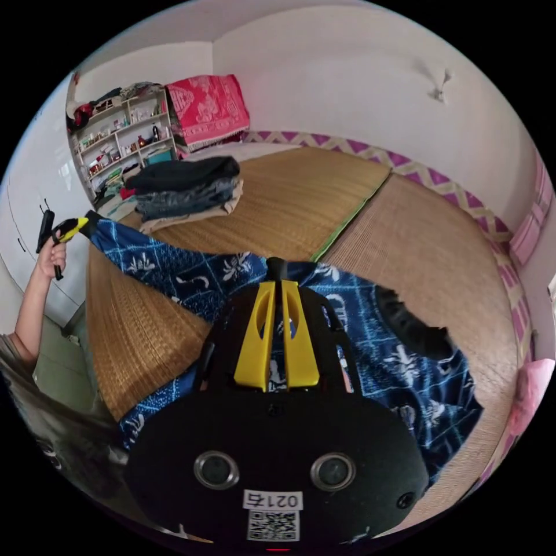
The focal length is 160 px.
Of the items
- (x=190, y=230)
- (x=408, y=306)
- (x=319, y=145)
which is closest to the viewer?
(x=408, y=306)

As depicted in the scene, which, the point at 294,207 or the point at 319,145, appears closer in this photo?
the point at 294,207

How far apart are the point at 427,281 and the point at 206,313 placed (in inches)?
22.47

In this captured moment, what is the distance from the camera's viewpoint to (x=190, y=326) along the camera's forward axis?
27.8 centimetres

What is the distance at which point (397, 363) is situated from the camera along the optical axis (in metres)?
0.235

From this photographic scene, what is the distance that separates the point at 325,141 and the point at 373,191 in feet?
3.811

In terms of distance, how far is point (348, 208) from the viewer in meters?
0.548

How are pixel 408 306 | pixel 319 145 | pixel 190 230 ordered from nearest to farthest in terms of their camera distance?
pixel 408 306
pixel 190 230
pixel 319 145

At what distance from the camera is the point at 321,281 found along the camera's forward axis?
0.340 m

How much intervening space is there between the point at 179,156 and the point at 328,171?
186.4 centimetres

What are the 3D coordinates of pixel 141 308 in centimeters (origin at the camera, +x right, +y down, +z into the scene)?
(-32.4, 5.7, 29.8)

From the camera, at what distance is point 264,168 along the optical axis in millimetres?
852

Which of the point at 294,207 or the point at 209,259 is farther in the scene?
the point at 294,207

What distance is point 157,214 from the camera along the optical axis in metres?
0.462

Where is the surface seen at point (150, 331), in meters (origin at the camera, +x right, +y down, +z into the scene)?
(-0.269, 0.098, 0.267)

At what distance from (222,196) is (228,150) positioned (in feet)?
4.985

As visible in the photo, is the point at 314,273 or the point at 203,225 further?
the point at 203,225

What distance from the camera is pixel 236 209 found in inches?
21.08

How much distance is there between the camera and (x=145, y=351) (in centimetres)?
24.1

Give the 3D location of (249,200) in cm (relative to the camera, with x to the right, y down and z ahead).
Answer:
(-12.0, -32.0, 57.7)

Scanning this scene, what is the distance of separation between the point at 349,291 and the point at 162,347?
1.294 feet

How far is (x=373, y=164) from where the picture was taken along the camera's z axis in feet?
3.518

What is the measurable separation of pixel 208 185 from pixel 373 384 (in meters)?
0.668
